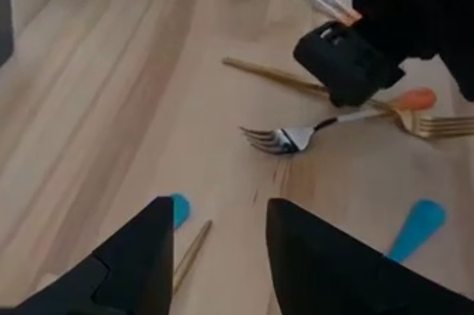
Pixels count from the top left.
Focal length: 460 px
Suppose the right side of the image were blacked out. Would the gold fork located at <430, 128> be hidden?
Yes.
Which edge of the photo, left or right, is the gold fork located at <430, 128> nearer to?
Right.
